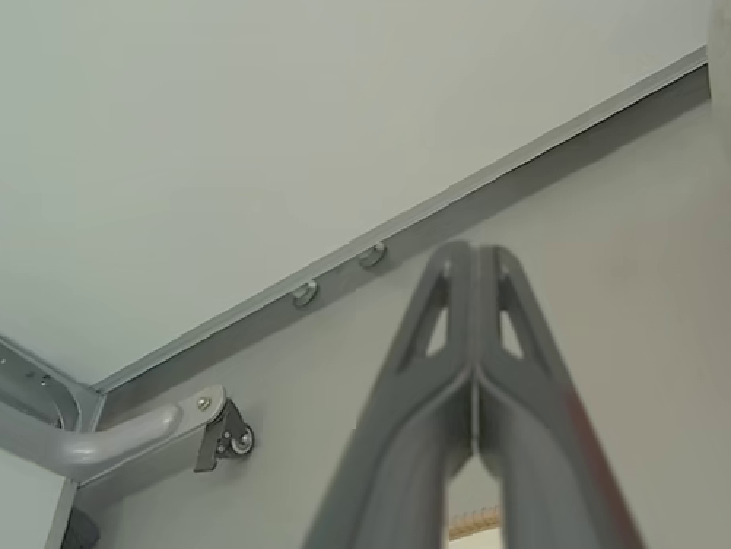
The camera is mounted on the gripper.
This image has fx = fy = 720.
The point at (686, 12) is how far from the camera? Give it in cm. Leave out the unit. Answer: 62.6
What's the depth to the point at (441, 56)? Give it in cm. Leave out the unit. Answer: 65.6
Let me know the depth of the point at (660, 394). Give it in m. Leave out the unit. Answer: 0.565
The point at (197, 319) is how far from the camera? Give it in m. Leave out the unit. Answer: 0.891
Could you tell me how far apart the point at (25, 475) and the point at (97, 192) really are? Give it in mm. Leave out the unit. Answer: 310
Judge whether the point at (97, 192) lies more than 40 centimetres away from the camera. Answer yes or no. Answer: yes
